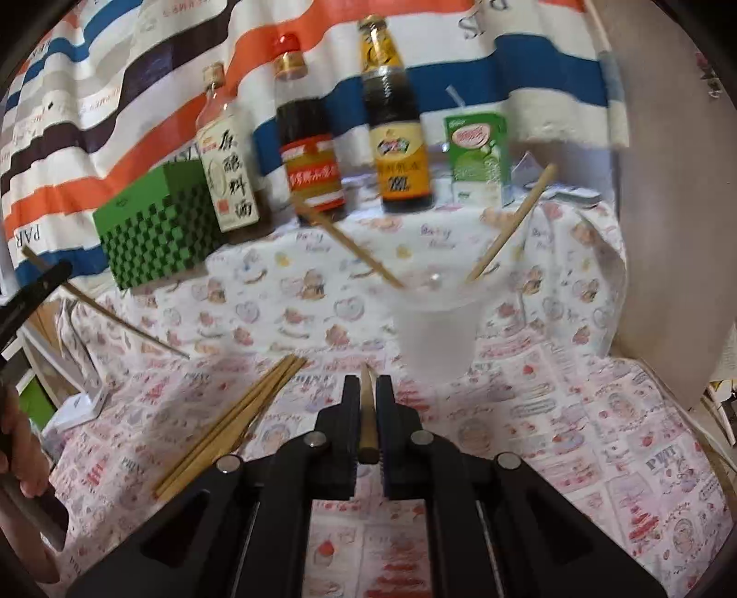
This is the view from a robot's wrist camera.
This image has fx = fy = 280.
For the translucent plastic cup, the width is 8.2 cm.
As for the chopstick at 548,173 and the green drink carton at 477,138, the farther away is the green drink carton.
